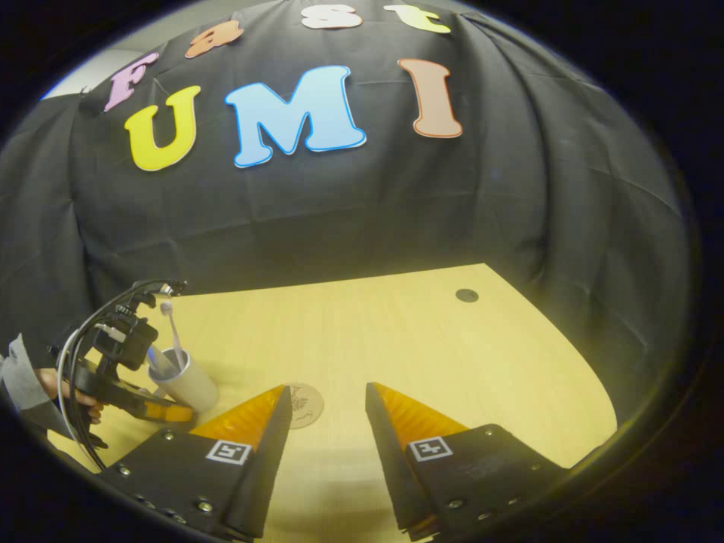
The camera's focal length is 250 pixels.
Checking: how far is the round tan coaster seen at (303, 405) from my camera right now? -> Its depth is about 26.1 cm.
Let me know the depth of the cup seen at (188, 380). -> Looks like 21.1 cm.
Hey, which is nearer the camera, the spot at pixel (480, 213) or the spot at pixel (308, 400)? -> The spot at pixel (308, 400).
